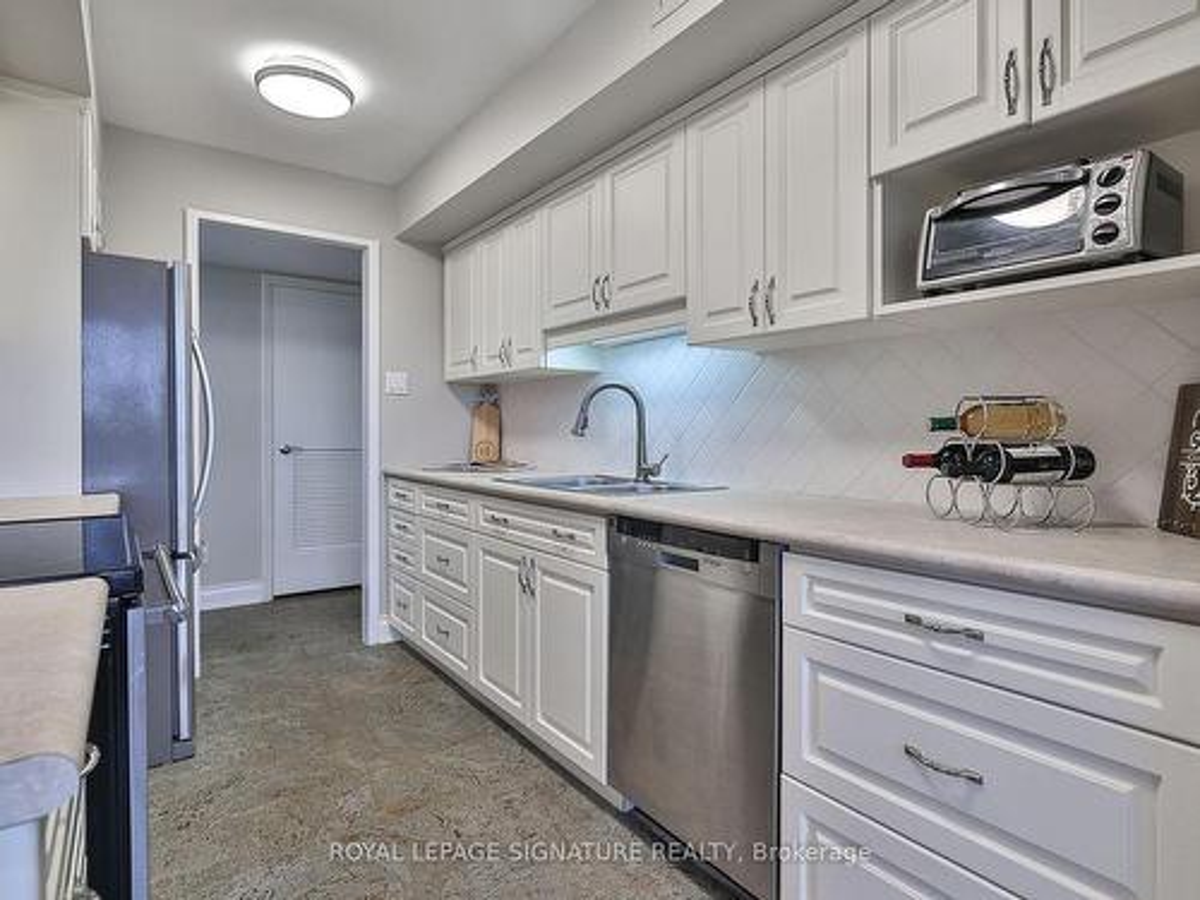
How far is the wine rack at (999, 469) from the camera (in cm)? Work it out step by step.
Endpoints: (903, 462), (1097, 462)
Actual span ≈ 42.6 cm
Span in the image = 1097 - 903 = 194 px
Focal length ≈ 680 px
Depth = focal length * actual span / span in the image = 680 * 42.6 / 194 = 149.3 cm
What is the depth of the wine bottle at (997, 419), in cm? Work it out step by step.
Endpoints: (929, 419), (1067, 419)
Actual span ≈ 28.4 cm
Span in the image = 1067 - 929 = 138 px
Depth = focal length * actual span / span in the image = 680 * 28.4 / 138 = 139.9 cm
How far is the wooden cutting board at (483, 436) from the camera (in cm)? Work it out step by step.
Endpoints: (485, 400), (485, 464)
Actual span ≈ 35.2 cm
Span in the image = 464 - 400 = 64 px
Depth = focal length * actual span / span in the image = 680 * 35.2 / 64 = 374.0 cm
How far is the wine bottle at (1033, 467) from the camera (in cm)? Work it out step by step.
Endpoints: (972, 464), (1096, 462)
Actual span ≈ 24.5 cm
Span in the image = sqrt((1096 - 972)^2 + (464 - 462)^2) = 124 px
Depth = focal length * actual span / span in the image = 680 * 24.5 / 124 = 134.4 cm
